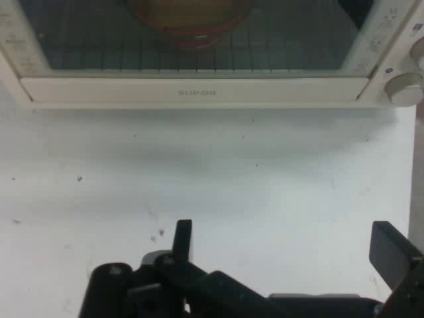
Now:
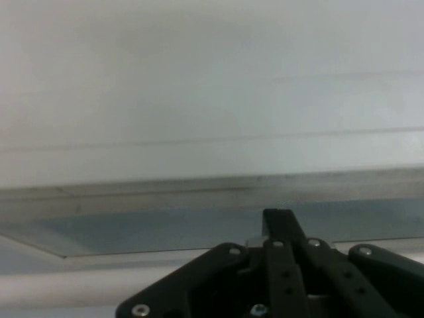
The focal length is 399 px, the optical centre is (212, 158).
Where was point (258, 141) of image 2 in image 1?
out of view
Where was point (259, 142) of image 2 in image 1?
out of view
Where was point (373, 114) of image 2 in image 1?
out of view
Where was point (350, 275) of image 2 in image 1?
on the gripper
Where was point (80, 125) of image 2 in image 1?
out of view
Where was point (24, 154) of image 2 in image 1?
out of view
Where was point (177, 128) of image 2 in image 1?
out of view
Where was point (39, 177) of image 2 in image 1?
out of view
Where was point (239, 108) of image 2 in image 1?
out of view
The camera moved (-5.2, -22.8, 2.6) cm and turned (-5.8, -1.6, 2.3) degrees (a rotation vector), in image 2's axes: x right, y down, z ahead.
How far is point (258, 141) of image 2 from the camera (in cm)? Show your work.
Match in image 1: out of view, so can't triangulate
Depth: about 21.3 cm
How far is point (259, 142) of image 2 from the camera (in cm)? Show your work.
Match in image 1: out of view, so can't triangulate
Depth: about 21.3 cm
